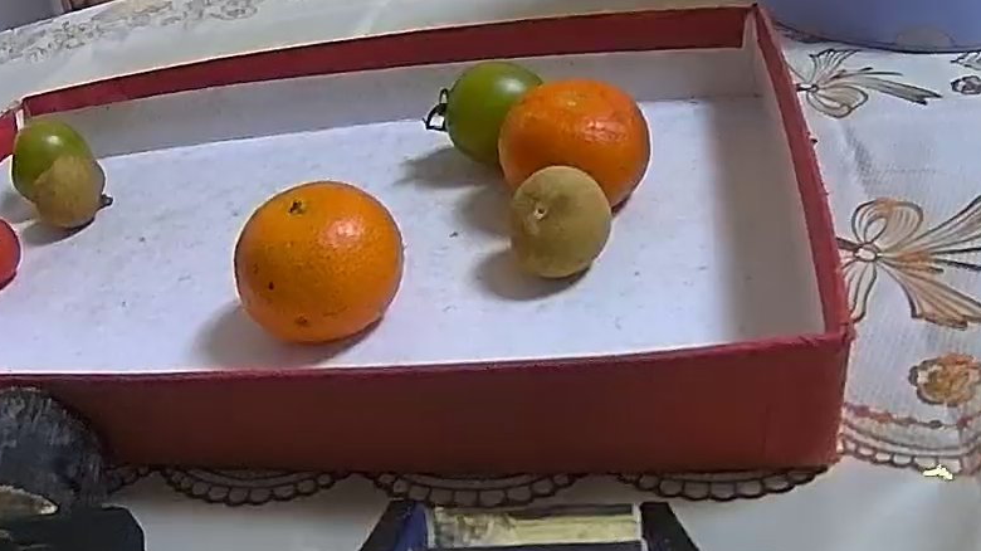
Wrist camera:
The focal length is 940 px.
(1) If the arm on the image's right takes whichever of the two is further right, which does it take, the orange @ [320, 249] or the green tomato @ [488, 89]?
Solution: The green tomato
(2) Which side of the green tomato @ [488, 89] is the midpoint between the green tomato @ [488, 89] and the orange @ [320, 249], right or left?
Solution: Left
